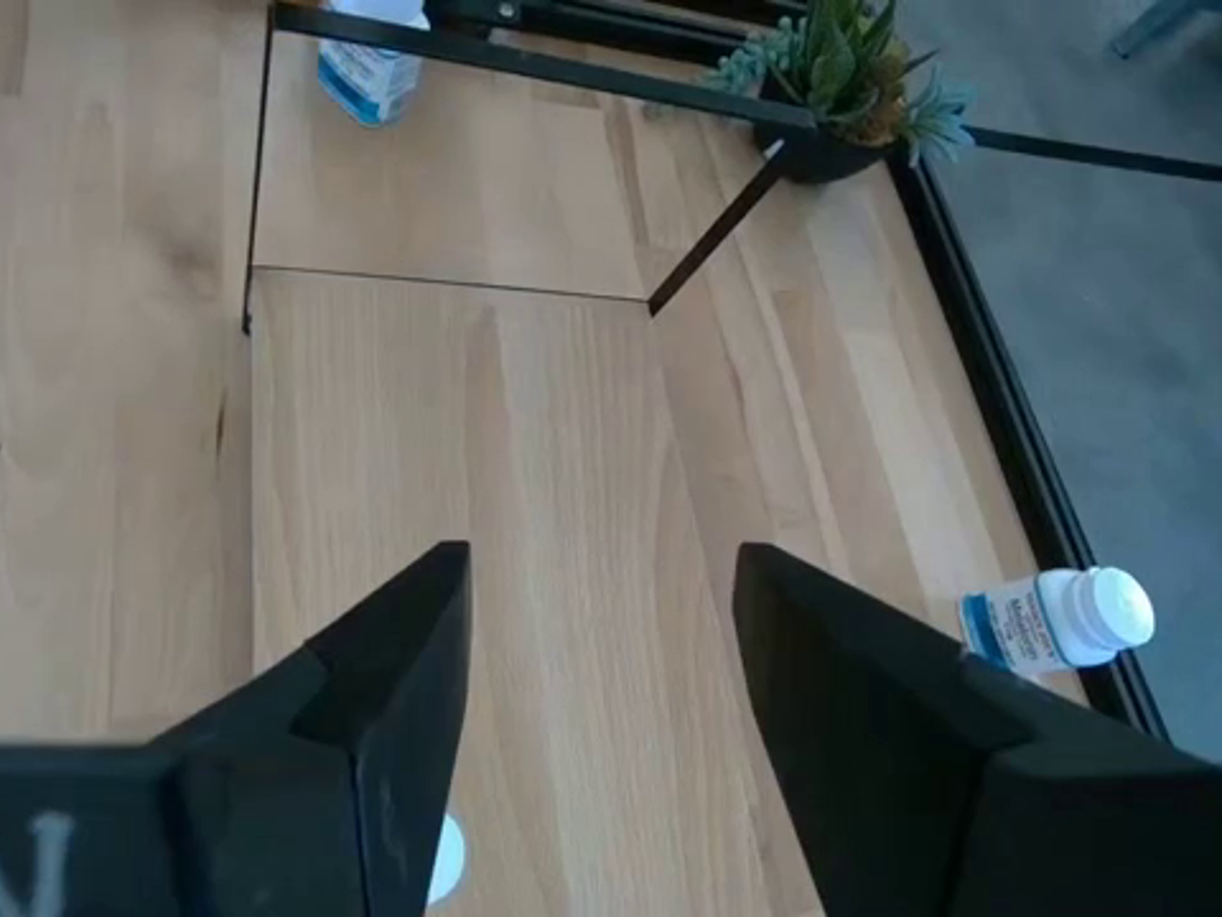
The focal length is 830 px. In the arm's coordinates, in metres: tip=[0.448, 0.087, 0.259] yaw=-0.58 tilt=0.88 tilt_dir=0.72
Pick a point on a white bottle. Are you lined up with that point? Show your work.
White bottle: pixel (1062, 620)
Spot straight below the gripper: (349, 786)
Offset right in the image ≈ 0.346 m
Offset up in the image ≈ 0.083 m
Image right, in the arm's axes = (cos(yaw), sin(yaw)) = (cos(-0.58), sin(-0.58)) = (0.836, -0.548)
Image up, in the arm's axes = (-sin(yaw), cos(yaw)) = (0.548, 0.836)
Move = offset right × image right + offset up × image up = 0.346 × (0.836, -0.548) + 0.083 × (0.548, 0.836) = (0.335, -0.120) m
Goal = tip + move = (0.448, 0.087) + (0.335, -0.120) = (0.783, -0.033) m
Length of the move = √(0.335² + (-0.120)²) = 0.356 m
Lined up (within 0.02 m)? 0.356 ≥ 0.02, so no
